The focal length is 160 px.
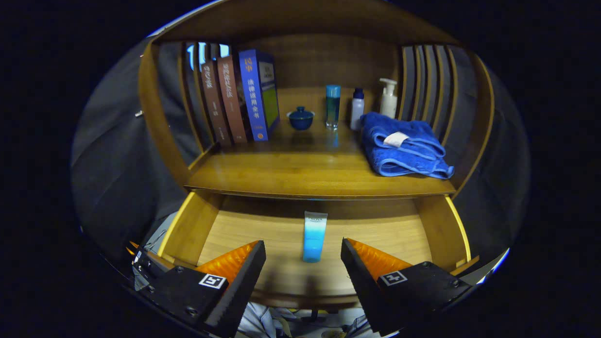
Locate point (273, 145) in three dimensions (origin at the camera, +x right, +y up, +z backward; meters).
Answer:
(-0.061, 0.062, -0.357)

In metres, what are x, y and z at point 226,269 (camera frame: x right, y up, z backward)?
(-0.050, -0.076, -0.076)

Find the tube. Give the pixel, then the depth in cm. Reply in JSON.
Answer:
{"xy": [314, 236], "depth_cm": 27.0}

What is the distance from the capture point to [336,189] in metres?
0.228

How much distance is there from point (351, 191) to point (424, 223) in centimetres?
22.1

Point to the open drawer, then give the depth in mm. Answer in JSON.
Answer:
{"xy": [260, 233], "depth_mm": 286}

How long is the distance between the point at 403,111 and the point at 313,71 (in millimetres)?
313

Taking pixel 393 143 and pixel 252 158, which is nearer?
pixel 393 143

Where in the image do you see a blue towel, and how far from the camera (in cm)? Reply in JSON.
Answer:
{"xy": [401, 148], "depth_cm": 22.4}

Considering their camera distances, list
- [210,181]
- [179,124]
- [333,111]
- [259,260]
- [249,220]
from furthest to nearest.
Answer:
[179,124] → [333,111] → [249,220] → [210,181] → [259,260]

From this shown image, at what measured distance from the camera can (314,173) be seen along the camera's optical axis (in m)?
0.263

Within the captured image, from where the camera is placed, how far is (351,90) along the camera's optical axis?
1.353 feet

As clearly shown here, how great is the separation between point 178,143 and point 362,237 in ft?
4.082

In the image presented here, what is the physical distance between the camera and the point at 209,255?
9.25 inches

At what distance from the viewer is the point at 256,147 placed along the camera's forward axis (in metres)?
0.354

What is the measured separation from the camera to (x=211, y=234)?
27.7cm

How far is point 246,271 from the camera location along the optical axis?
0.079 m

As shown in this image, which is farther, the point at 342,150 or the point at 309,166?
the point at 342,150

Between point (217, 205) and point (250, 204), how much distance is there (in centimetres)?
8.3

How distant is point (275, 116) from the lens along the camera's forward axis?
0.445 m
